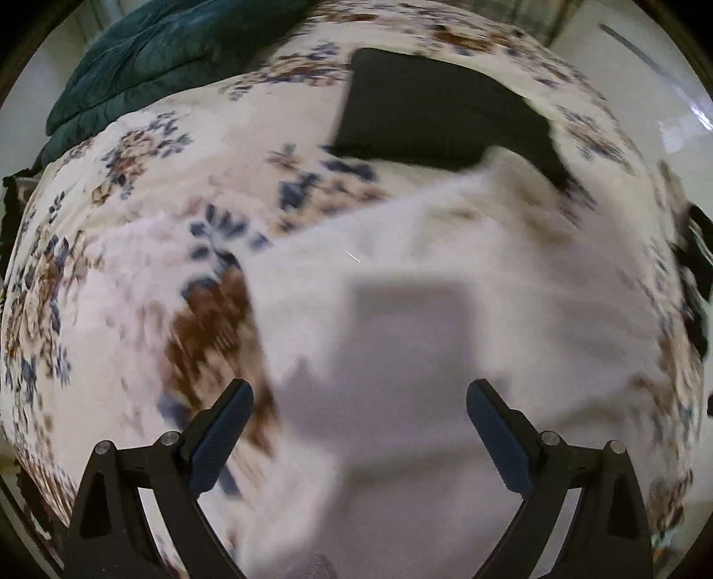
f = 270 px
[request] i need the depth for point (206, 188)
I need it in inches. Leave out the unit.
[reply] 10.1
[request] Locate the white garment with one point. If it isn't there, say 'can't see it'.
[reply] (423, 285)
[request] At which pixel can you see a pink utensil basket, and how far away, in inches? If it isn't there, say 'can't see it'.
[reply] can't see it
